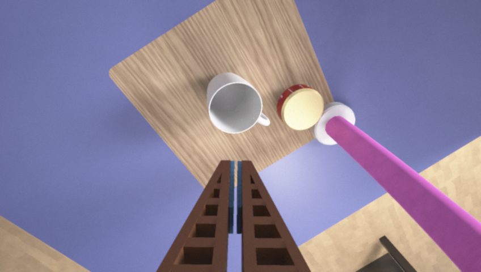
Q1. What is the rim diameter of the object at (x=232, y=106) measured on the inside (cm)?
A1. 8.2

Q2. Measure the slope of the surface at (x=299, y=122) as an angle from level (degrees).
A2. 0

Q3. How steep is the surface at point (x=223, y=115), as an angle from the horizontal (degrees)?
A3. 84

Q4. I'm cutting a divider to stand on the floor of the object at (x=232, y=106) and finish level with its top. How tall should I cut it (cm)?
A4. 8.3

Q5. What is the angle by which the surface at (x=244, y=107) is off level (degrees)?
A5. 84

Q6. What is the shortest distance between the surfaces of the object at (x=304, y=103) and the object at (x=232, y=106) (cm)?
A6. 3.2

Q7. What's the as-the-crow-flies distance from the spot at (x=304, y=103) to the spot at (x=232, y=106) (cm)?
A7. 13.4

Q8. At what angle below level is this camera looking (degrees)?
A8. 61

